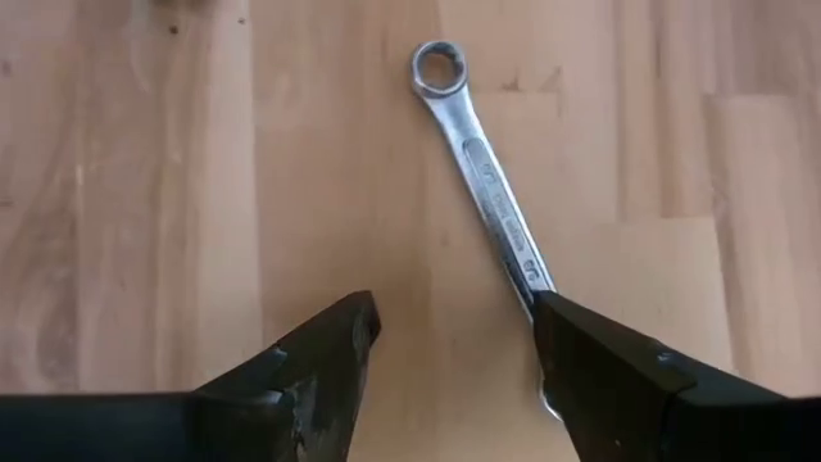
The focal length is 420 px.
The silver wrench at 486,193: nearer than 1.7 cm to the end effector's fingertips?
no
